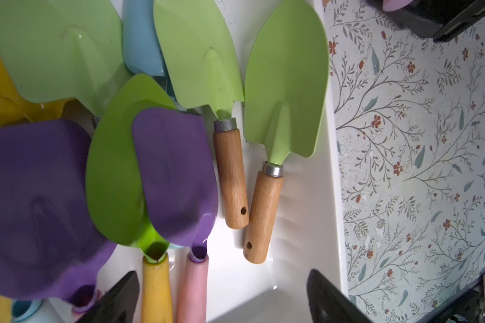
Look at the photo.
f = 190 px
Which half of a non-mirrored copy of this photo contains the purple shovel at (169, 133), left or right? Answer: left
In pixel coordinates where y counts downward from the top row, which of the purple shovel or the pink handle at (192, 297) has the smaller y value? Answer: the purple shovel
